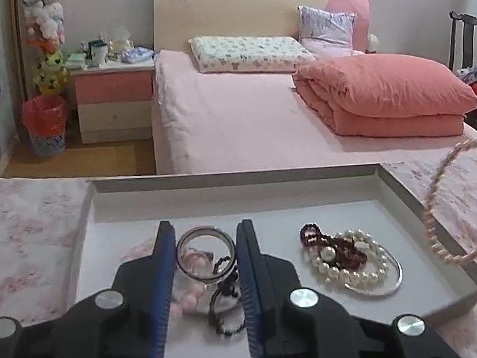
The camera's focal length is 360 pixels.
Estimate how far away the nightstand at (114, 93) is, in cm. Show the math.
Physical size: about 47.1 cm
Edge pixels: (112, 61), (117, 141)
Apparent size = sqrt((117 - 112)^2 + (141 - 61)^2) = 80 px
Depth = focal length * physical size / apparent size = 360 * 47.1 / 80 = 211.9 cm
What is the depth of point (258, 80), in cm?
175.8
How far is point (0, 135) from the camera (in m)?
1.75
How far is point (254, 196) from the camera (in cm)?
37.1
